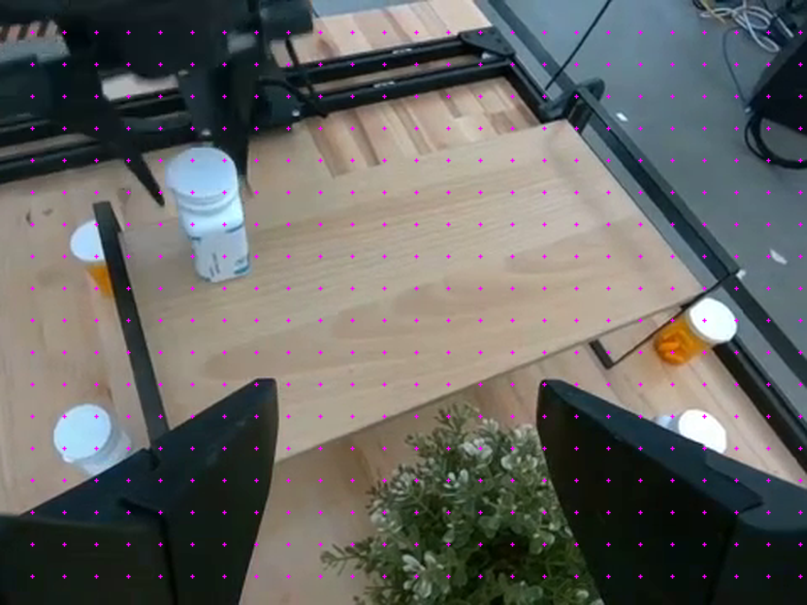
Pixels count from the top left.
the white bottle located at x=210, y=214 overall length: 91 millimetres.
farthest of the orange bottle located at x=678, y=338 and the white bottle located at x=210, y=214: The orange bottle.
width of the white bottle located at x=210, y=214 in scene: 40 millimetres.
